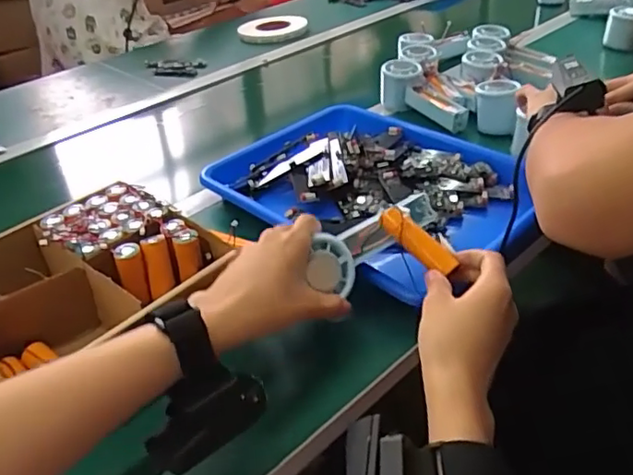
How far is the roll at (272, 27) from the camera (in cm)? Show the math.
Endpoints: (237, 34), (308, 25)
Physical span ≈ 15.6 cm
Apparent span = √((308 − 237)² + (34 − 25)²) = 72 px
Focal length ≈ 580 px
Distance = focal length × physical span ÷ apparent span = 580 × 15.6 ÷ 72 = 125.7 cm
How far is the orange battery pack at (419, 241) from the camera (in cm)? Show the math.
Endpoints: (380, 212), (455, 272)
Physical span ≈ 7.8 cm
Apparent span = √((455 − 380)² + (272 − 212)²) = 96 px
Distance = focal length × physical span ÷ apparent span = 580 × 7.8 ÷ 96 = 47.1 cm
